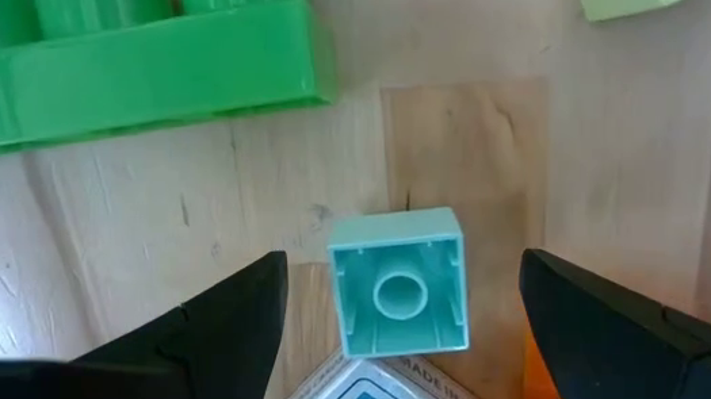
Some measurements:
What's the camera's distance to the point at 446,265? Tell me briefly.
The depth is 10.5 cm.
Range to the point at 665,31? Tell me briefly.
Around 10.5 cm.
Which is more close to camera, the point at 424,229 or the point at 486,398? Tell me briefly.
Should be the point at 424,229.
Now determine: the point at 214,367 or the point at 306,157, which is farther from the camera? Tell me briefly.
The point at 306,157.
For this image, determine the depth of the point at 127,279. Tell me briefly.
It's roughly 13.6 cm from the lens.
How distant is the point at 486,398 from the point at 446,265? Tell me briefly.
Around 6.3 cm, point to point.
